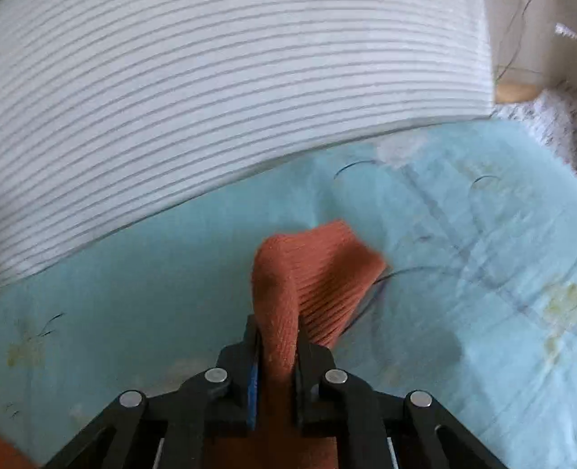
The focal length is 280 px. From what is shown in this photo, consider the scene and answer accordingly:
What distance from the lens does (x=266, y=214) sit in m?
0.216

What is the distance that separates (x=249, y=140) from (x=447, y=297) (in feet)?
0.664

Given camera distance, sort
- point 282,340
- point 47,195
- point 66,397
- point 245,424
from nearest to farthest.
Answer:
point 245,424 < point 282,340 < point 66,397 < point 47,195

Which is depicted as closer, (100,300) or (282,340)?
(282,340)

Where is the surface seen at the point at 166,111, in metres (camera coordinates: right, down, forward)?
(-0.097, -0.102, 0.195)

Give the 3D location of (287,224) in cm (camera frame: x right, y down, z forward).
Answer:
(-0.1, -0.8, 20.7)

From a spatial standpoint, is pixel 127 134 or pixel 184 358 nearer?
pixel 184 358

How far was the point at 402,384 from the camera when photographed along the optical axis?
0.423 feet

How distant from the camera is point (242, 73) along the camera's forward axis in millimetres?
200

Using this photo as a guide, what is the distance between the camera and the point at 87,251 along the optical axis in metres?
0.211

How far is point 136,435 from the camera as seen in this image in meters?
0.048

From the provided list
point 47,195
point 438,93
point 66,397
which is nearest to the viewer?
point 66,397

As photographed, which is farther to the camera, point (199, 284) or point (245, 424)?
point (199, 284)

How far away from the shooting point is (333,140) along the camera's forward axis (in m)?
0.273

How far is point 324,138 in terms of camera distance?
0.879 ft

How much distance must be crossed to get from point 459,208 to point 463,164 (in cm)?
7.1

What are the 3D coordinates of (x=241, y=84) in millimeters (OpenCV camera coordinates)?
(-37, -125, 206)

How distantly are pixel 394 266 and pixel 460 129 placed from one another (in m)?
0.235

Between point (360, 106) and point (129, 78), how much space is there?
0.710 feet

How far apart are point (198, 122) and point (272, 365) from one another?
0.198m

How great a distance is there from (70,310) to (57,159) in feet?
0.433

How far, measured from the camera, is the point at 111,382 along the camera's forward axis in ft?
0.466

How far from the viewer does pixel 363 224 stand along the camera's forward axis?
201 mm
